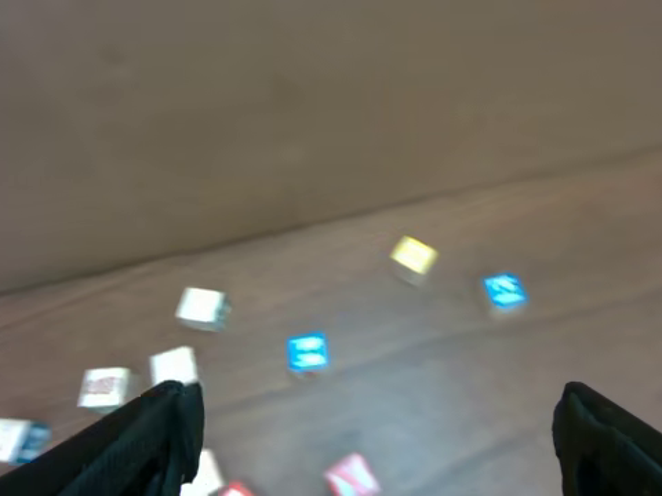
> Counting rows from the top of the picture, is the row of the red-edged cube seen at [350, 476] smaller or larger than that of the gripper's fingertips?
larger
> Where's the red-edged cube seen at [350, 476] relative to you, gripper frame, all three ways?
9 mm to the left; 232 mm down; 158 mm forward
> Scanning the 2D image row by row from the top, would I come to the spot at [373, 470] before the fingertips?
no
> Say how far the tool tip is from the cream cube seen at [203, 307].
346 mm
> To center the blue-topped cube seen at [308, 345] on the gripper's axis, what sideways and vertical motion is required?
48 mm to the left; 175 mm down
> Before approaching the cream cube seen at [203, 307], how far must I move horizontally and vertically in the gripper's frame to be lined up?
146 mm to the left; 156 mm down
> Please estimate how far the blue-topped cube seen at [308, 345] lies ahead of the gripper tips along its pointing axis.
244 mm
